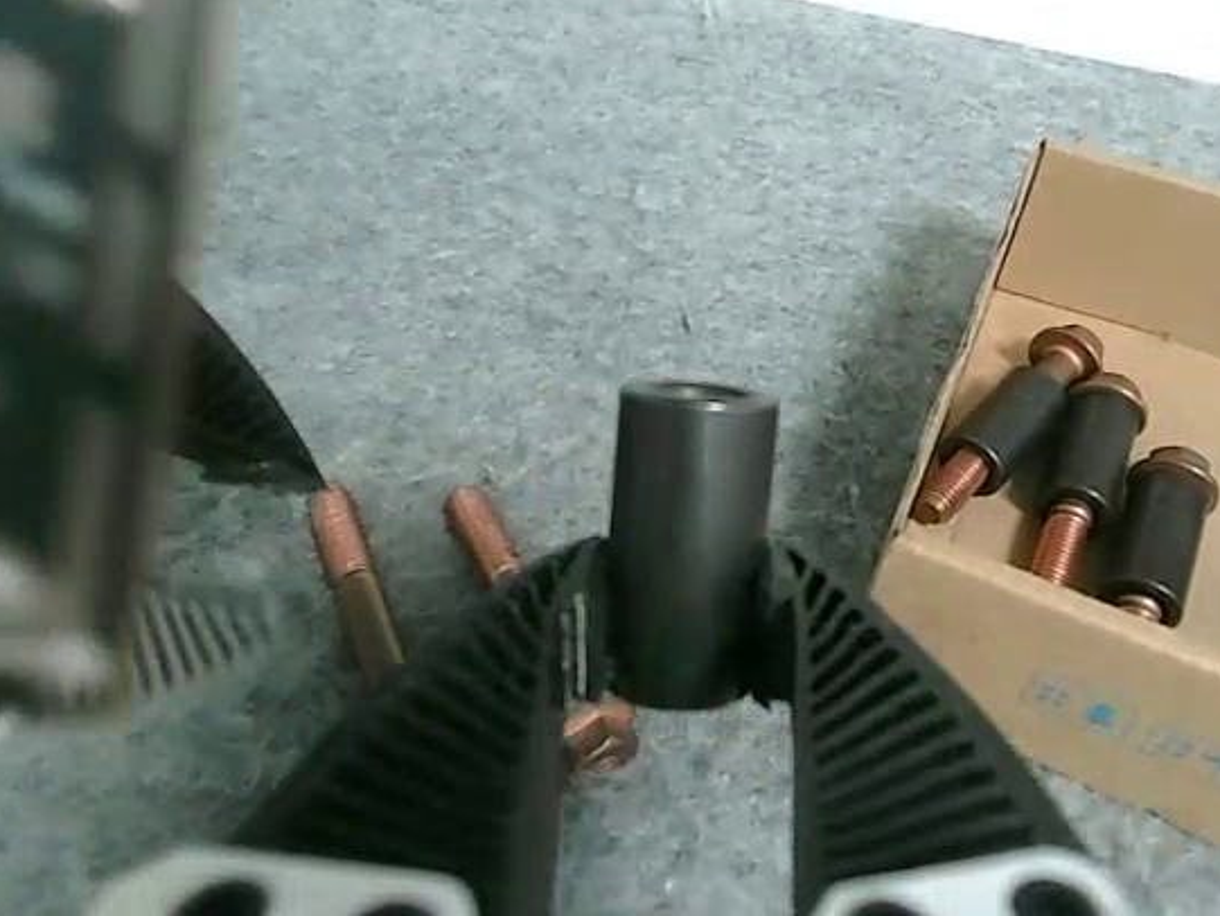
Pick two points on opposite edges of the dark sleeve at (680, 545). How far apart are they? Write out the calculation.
True size ≈ 1.9 cm
Endpoints: (610, 540), (765, 551)
Apparent size = √((765 − 610)² + (551 − 540)²) = 155 px
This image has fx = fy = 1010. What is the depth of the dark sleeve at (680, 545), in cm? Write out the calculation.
Distance from the camera = focal length × true size ÷ apparent size = 1010 × 1.9 ÷ 155 = 12.4 cm
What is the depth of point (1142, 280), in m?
0.29
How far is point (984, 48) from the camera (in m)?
0.43
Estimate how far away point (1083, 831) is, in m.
0.20
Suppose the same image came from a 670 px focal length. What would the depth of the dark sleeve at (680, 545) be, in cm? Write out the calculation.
Distance from the camera = focal length × true size ÷ apparent size = 670 × 1.9 ÷ 155 = 8.2 cm
